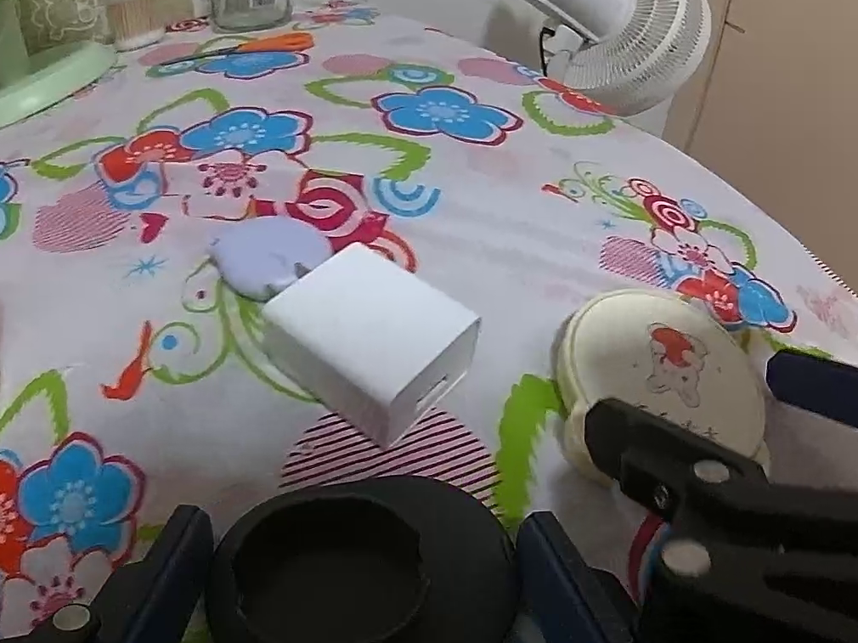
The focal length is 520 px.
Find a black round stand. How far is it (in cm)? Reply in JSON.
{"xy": [360, 589], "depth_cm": 10.6}
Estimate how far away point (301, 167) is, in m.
0.226
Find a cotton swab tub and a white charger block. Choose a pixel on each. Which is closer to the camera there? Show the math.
Cotton swab tub: pixel (135, 11), depth ≈ 37.6 cm
White charger block: pixel (373, 342), depth ≈ 12.9 cm
Depths: 12.9 < 37.6
Answer: white charger block
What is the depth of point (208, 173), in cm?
22.0
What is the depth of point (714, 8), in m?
0.706
